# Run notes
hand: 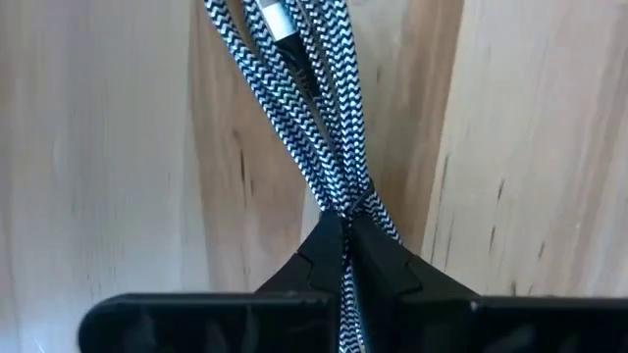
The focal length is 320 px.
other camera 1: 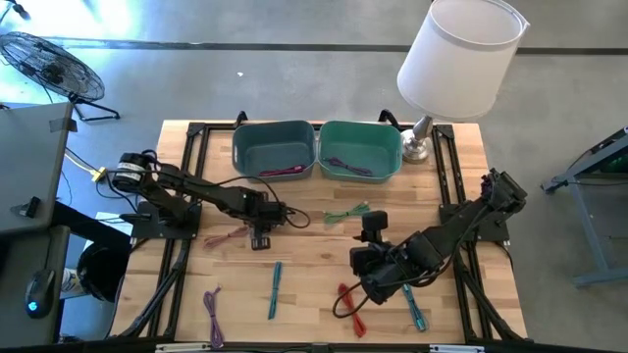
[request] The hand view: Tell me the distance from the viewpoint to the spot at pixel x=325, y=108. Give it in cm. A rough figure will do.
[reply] 10
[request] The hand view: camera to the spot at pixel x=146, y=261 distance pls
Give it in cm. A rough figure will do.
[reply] 11
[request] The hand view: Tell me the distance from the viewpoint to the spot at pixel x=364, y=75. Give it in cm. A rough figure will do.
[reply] 10
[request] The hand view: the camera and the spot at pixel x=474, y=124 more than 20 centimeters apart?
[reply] No
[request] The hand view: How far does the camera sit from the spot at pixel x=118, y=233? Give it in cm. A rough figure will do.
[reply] 11
